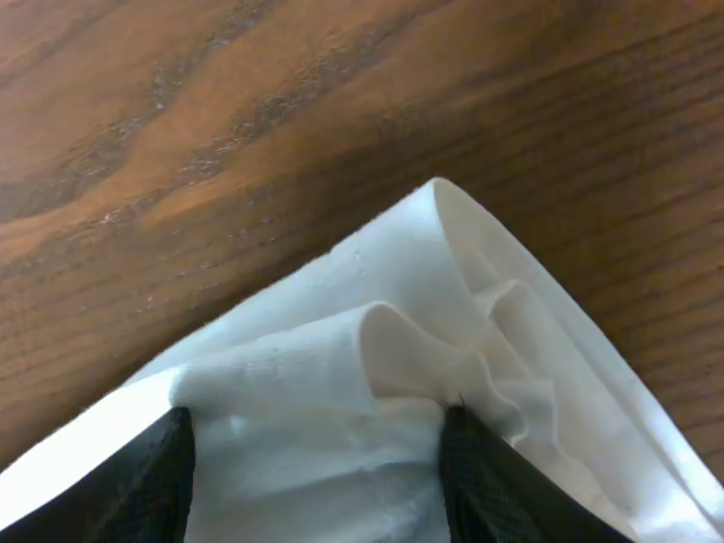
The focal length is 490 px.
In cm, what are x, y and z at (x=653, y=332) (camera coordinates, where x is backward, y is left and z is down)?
(-9.7, -5.5, 1.2)

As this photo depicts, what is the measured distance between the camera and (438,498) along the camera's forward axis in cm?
9.6

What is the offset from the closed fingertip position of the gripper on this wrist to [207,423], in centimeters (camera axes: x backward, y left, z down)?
(-0.4, 2.4, -0.3)

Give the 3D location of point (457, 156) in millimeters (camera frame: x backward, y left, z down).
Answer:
(-104, -20, -24)

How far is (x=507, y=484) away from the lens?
0.069 meters

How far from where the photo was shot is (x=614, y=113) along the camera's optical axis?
0.099 meters

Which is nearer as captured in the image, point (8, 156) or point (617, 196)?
point (617, 196)

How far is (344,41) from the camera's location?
10.9 cm

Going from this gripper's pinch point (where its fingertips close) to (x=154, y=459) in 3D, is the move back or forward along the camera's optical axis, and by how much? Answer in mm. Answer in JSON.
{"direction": "back", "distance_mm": 24}

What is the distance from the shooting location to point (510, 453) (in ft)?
0.255

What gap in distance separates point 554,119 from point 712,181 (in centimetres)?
3.0

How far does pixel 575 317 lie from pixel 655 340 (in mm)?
15

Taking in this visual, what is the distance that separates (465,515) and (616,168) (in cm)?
7.0

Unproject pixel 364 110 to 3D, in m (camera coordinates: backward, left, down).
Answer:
(-0.107, 0.000, -0.035)

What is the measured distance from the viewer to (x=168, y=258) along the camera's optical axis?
11.6cm

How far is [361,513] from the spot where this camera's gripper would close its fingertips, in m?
0.017

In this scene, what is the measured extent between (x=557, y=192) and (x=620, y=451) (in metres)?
0.050

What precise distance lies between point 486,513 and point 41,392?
11.3 centimetres

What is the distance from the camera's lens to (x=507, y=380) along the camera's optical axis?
94 millimetres

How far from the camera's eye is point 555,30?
0.330 ft

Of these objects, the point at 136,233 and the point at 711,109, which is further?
the point at 136,233

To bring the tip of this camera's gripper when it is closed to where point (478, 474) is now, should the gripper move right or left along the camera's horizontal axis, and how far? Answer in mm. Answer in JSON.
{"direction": "right", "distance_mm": 26}

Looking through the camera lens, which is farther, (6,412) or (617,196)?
(6,412)

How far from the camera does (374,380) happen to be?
93 mm
